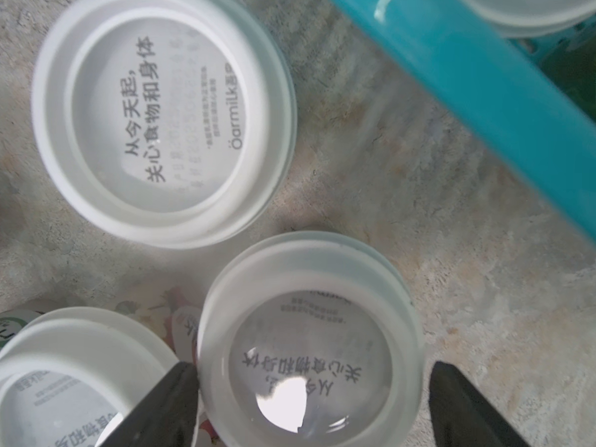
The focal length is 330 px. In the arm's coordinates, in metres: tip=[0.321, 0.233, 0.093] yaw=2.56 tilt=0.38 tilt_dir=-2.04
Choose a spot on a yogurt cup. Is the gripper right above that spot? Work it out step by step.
Yogurt cup: at (166, 110)
Spot straight below the gripper: (322, 272)
Error right in the image ≈ -0.044 m
Error up in the image ≈ 0.069 m
Image right, in the arm's axes = (cos(yaw), sin(yaw)) = (cos(2.56), sin(2.56)) = (-0.836, 0.549)
Image up, in the arm's axes = (-sin(yaw), cos(yaw)) = (-0.549, -0.836)
Move = error right * image right + error up * image up = -0.044 * (-0.836, 0.549) + 0.069 * (-0.549, -0.836) = (-0.001, -0.082) m
Target = tip + move = (0.321, 0.233) + (-0.001, -0.082) = (0.320, 0.151) m
Length of the move = sqrt((-0.001)^2 + (-0.082)^2) = 0.082 m
Lined up (within 0.02 m)? 0.082 >= 0.02, so no
